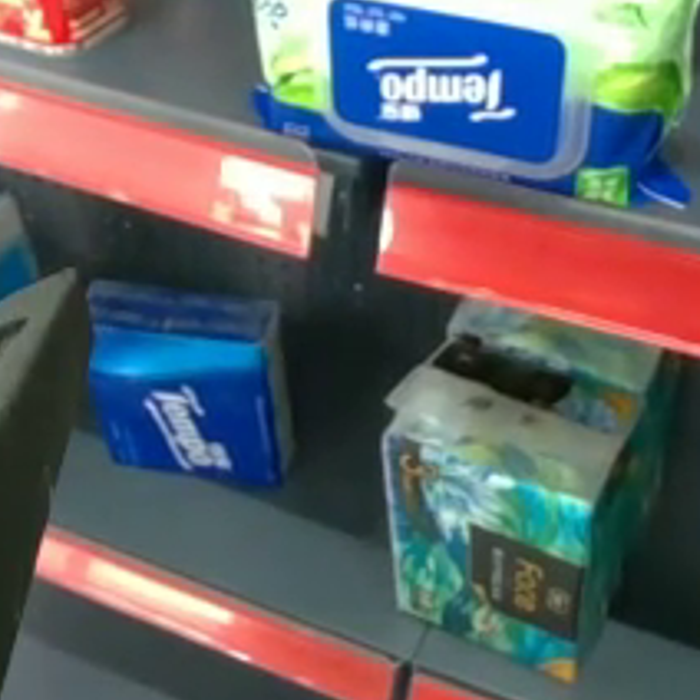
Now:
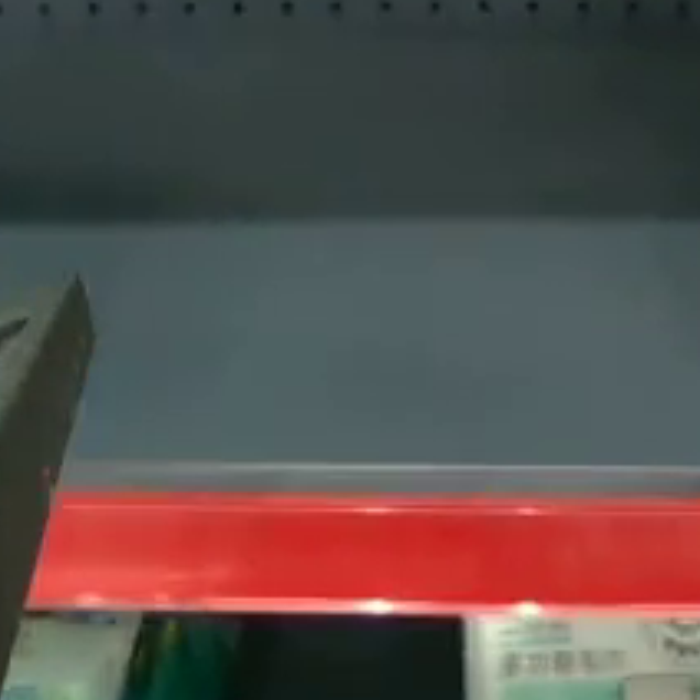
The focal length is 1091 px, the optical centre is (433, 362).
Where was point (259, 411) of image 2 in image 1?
out of view
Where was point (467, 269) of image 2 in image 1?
out of view
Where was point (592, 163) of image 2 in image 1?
out of view
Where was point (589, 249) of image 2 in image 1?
out of view
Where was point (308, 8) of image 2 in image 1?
out of view
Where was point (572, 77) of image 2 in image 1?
out of view
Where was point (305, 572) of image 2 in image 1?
out of view
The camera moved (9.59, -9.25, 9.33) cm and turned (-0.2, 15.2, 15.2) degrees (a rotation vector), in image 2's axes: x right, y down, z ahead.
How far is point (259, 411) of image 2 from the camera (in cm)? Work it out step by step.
Same point in image 1: out of view, so can't triangulate
Depth ≈ 35.2 cm
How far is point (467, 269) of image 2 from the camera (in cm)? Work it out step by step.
Same point in image 1: out of view, so can't triangulate
Depth ≈ 40.5 cm
